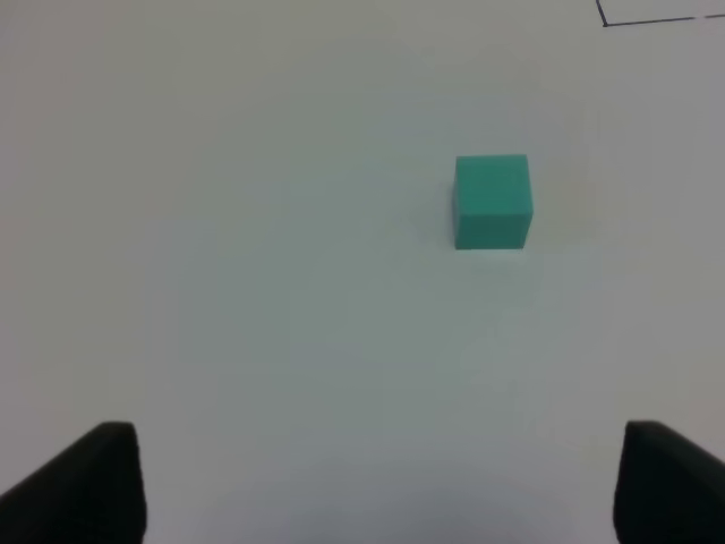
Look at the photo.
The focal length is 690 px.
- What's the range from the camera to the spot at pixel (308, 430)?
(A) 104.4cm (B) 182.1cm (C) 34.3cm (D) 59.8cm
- C
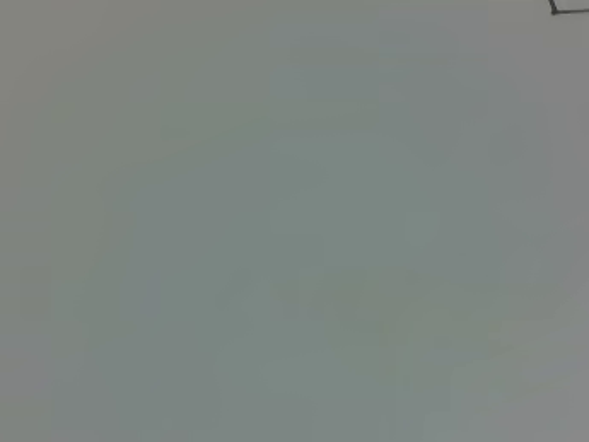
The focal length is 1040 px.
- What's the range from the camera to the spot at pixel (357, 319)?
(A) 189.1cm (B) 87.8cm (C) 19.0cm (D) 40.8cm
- D
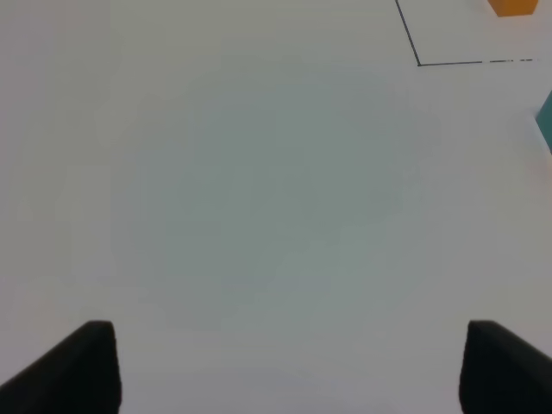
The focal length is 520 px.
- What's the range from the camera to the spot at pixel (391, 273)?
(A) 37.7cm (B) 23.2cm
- A
